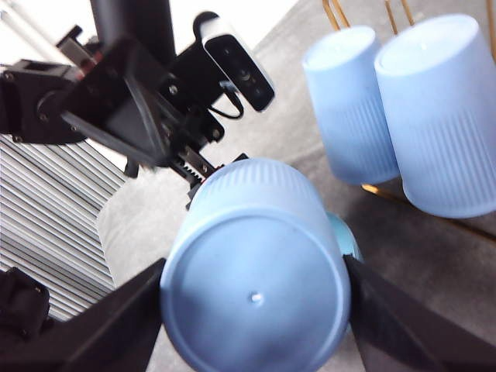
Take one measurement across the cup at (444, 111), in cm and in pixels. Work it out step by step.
Actual size: about 12.8 cm
Opposite edges: (425, 21), (468, 217)
Size in pixels = sqrt((468 - 425)^2 + (217 - 21)^2) = 201 px
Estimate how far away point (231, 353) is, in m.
0.10
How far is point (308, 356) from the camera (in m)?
0.10
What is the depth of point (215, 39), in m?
0.22
